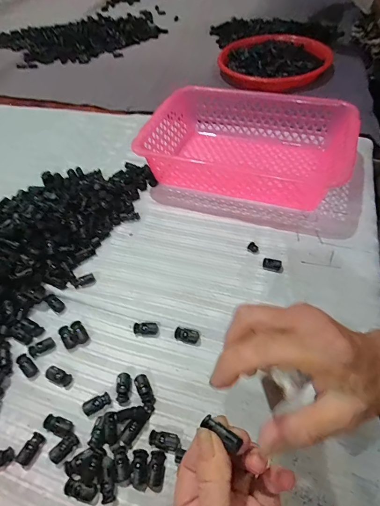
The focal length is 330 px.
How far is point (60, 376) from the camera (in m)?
0.342
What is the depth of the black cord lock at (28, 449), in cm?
30.6
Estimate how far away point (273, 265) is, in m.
0.411
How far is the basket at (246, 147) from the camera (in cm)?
50.8
